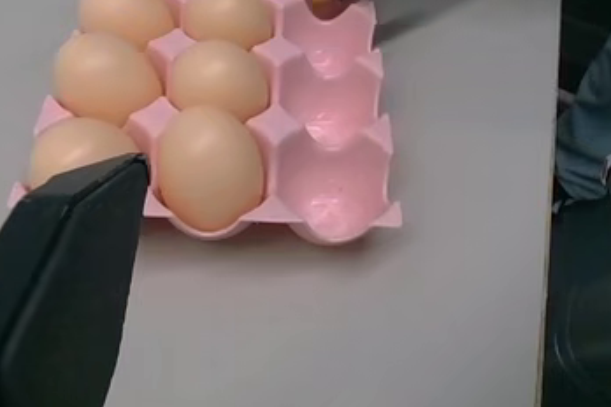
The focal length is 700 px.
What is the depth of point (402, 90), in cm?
33.7
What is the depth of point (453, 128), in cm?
31.6
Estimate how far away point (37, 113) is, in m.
0.303
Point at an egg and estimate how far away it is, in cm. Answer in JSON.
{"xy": [209, 158], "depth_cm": 23.5}
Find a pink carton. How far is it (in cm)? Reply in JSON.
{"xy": [322, 135], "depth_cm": 27.6}
